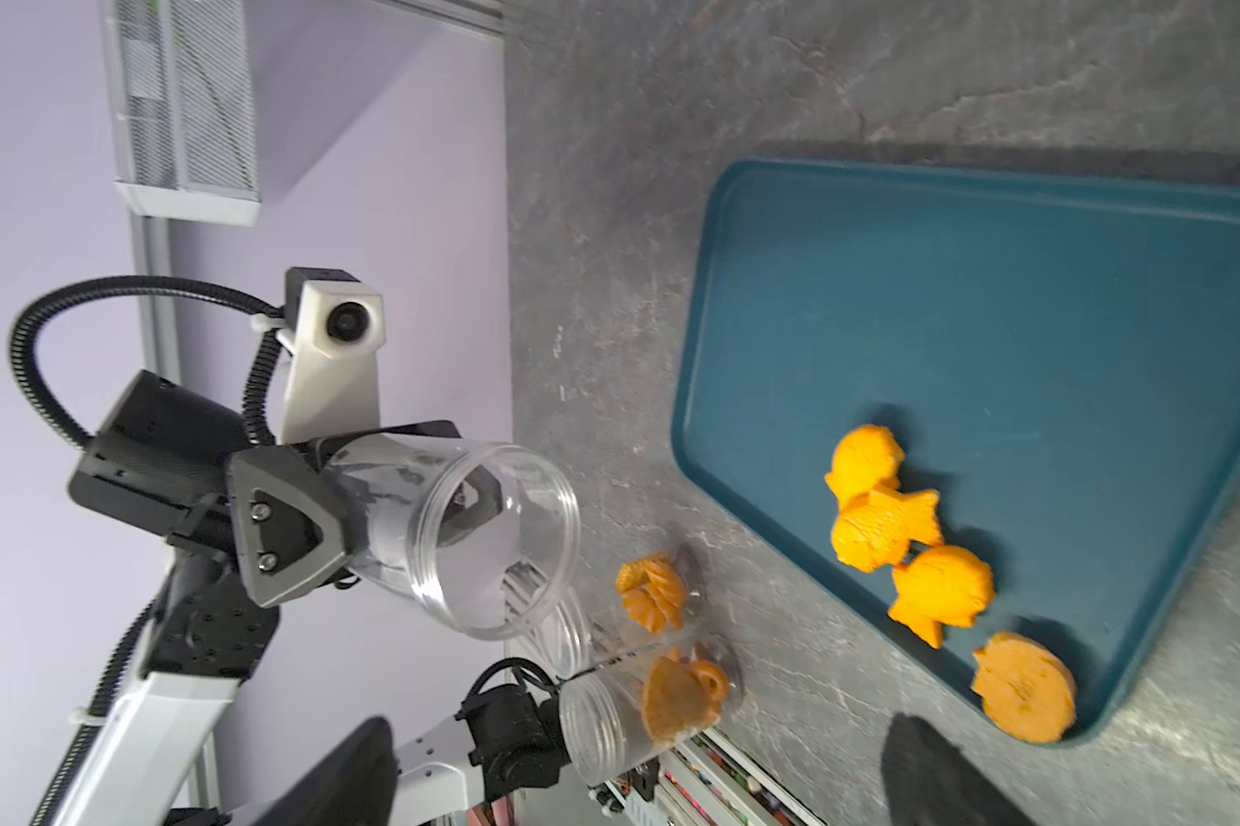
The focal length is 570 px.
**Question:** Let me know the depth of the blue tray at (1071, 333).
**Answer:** 239 mm

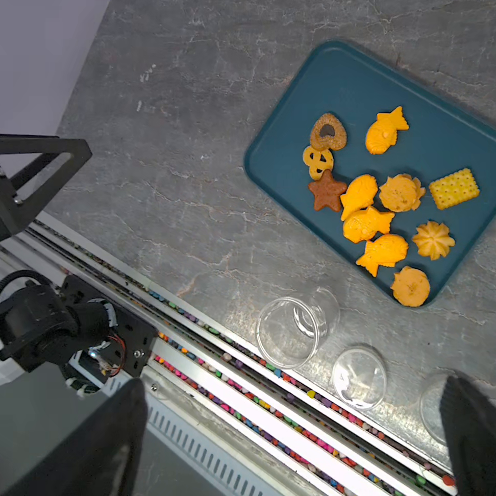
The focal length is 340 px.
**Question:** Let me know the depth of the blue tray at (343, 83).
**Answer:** 478 mm

